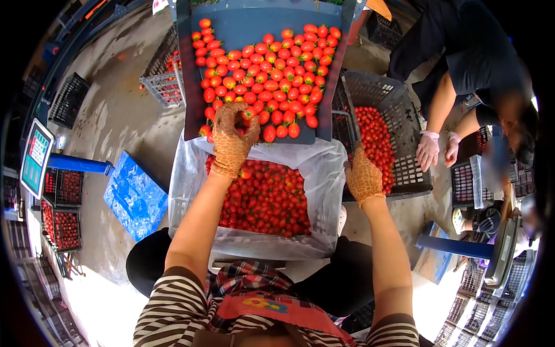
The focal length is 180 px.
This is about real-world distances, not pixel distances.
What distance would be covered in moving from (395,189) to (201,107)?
842 millimetres

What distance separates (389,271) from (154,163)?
98.0cm

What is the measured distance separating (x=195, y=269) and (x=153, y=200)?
20.49 inches

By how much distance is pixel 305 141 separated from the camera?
0.39 m

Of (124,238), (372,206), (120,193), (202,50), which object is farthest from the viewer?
(124,238)

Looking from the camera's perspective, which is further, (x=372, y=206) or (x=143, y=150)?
(x=143, y=150)

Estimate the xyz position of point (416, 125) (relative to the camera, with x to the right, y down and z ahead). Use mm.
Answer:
(567, -223, 524)

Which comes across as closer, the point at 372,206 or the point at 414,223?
the point at 372,206

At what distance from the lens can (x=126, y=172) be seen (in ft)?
2.04

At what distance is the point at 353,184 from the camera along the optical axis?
314mm

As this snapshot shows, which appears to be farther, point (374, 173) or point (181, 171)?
point (181, 171)

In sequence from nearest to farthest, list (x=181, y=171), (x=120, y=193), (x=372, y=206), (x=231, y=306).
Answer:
(x=231, y=306)
(x=372, y=206)
(x=181, y=171)
(x=120, y=193)

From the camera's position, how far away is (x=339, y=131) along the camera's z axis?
2.225ft

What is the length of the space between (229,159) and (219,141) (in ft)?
0.12

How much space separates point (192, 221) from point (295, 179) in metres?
0.48

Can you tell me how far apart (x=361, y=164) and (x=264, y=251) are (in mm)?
318

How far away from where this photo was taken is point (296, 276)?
0.69m

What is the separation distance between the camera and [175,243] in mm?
259

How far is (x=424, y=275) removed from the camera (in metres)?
0.64

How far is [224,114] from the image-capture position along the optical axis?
26.5 cm

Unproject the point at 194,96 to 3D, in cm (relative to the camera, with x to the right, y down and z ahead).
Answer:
(-16.9, -17.6, 31.2)

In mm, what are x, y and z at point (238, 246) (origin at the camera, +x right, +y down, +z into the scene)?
(-100, 176, 445)

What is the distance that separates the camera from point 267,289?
14.98 inches
